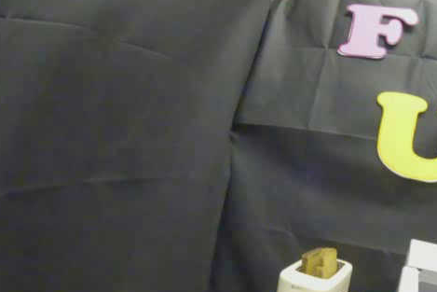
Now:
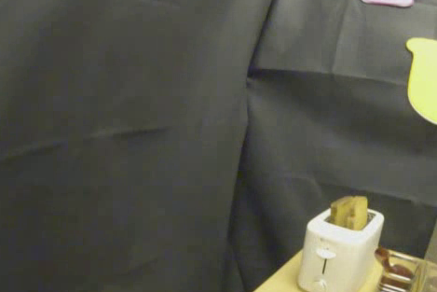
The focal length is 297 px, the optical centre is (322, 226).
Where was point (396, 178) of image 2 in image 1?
[366, 229]
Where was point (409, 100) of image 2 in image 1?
[378, 154]
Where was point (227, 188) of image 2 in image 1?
[210, 236]
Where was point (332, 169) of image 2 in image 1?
[307, 221]
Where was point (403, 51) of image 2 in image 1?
[374, 106]
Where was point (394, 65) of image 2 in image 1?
[365, 120]
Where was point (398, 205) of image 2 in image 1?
[368, 255]
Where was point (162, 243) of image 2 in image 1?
[148, 283]
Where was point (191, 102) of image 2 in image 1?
[179, 154]
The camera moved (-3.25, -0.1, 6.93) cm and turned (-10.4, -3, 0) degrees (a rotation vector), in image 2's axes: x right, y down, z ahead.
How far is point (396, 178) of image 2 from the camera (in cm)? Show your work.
Match in image 1: (366, 229)
Lens distortion: too large to triangulate
Depth ≈ 89.7 cm
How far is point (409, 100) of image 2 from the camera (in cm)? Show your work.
Match in image 1: (378, 154)
Lens distortion: too large to triangulate
Depth ≈ 80.9 cm
